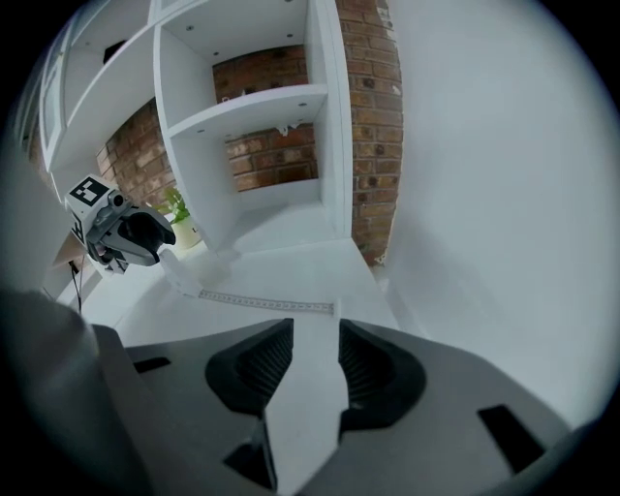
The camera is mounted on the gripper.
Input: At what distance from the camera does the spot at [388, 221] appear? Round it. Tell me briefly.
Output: It's roughly 0.61m from the lens.
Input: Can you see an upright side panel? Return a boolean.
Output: True
